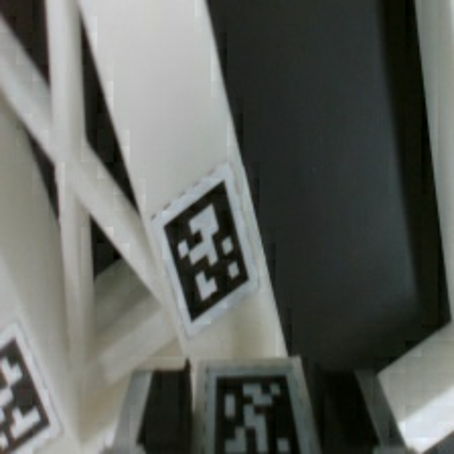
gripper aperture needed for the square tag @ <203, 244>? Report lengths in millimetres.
26 mm

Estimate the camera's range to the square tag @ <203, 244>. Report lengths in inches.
3.9 in

